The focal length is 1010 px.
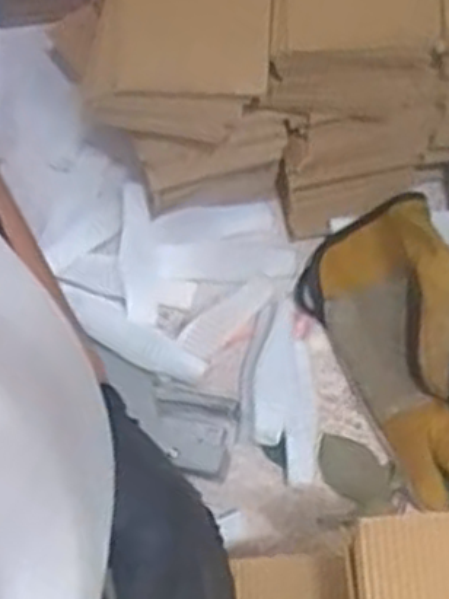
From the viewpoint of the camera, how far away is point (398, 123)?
2.004 feet

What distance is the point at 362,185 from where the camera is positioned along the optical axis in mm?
646

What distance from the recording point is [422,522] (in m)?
0.380

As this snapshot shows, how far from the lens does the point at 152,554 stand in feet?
1.334

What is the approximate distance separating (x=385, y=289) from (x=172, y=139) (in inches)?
6.32

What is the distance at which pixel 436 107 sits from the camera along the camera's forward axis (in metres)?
0.605

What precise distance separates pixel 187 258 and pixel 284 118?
0.350ft

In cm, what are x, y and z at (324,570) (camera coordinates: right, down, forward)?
(4.5, 12.3, 44.9)

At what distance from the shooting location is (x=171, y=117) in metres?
0.573

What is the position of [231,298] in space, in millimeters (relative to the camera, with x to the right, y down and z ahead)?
(4, 0, 642)

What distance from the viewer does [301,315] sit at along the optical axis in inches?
25.18

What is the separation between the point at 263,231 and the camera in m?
0.665

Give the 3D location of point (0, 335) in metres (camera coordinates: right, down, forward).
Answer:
(-0.066, 0.011, 0.305)

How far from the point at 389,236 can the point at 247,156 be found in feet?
0.326

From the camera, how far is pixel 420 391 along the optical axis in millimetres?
600
